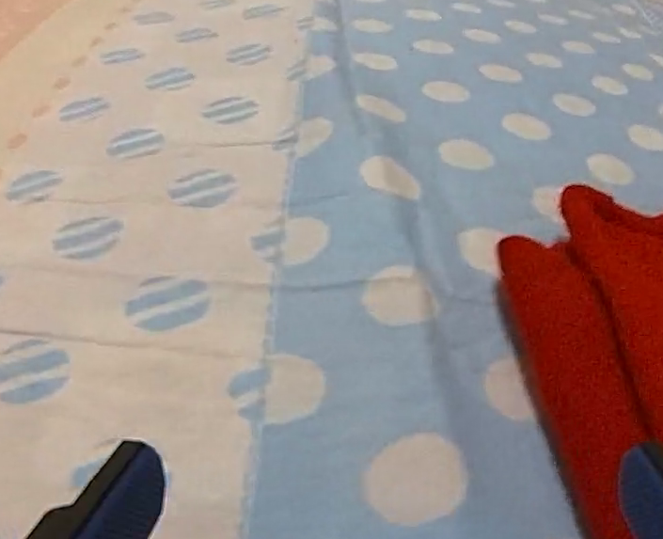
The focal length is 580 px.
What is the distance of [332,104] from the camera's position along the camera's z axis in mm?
312

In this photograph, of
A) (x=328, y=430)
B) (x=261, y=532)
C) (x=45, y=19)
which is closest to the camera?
(x=261, y=532)

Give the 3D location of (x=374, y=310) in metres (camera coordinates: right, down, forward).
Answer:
(0.016, 0.015, 0.207)

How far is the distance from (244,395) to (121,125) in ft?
0.604

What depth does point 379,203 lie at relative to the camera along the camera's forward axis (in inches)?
9.80

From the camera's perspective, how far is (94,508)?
0.277ft

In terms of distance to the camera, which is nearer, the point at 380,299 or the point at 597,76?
the point at 380,299

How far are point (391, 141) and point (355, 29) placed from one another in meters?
0.166

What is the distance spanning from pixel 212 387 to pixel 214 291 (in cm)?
4.3

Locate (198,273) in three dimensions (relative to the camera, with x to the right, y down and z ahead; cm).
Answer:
(-5.2, 0.1, 21.9)

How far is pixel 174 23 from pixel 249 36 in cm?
6.9

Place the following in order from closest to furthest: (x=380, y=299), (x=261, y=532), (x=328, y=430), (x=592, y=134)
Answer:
(x=261, y=532), (x=328, y=430), (x=380, y=299), (x=592, y=134)

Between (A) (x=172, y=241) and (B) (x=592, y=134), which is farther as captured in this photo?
(B) (x=592, y=134)

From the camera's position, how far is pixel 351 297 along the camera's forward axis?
8.34 inches

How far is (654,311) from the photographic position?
0.190m

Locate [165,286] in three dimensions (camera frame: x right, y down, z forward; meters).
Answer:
(-0.063, 0.006, 0.213)

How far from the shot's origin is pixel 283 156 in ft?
0.909

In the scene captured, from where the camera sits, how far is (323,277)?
220 millimetres

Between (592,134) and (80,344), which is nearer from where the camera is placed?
(80,344)

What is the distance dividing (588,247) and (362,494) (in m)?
0.129

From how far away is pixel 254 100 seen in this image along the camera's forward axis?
0.317 metres

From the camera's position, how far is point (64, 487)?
0.492ft
